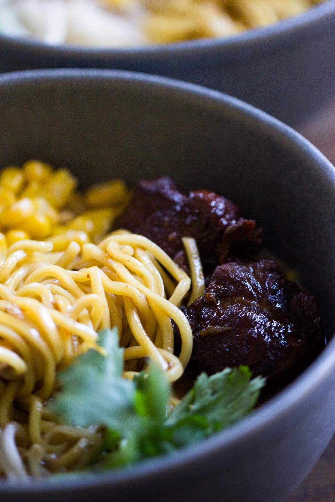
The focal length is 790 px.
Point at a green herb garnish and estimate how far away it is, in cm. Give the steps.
Pixel: (148, 404)
Edge pixels: (55, 400), (250, 409)
Apparent size = sqrt((250 - 55)**2 + (409 - 400)**2) = 195 px
Physical size ~ 5.5 cm
Distance from the camera = focal length * physical size / apparent size = 790 * 5.5 / 195 = 22.3 cm
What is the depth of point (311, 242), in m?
0.296
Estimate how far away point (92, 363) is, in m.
0.225
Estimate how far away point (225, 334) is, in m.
0.266
